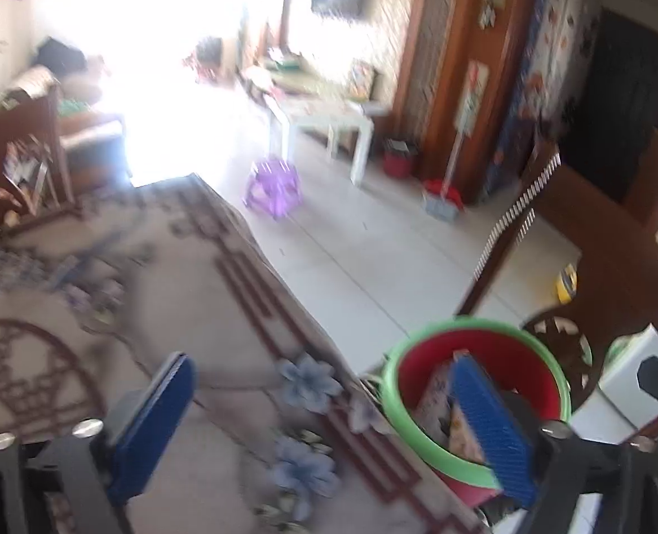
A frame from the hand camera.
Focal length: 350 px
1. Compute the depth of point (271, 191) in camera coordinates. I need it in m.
I'd estimate 1.824 metres.
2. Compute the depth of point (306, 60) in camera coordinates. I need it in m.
I'd estimate 3.133 metres.
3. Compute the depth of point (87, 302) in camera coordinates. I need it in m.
I'd estimate 0.352 metres.
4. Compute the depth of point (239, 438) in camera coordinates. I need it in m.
I'd estimate 0.272 metres.
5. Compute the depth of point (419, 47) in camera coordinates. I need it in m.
I'd estimate 1.997 metres.
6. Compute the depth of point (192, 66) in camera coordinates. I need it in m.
I'd estimate 3.998 metres.
